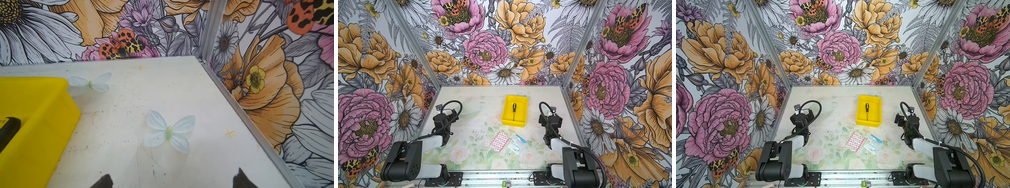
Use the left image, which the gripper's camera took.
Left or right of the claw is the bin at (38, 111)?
left
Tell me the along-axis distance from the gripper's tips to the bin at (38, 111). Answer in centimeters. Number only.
7.9
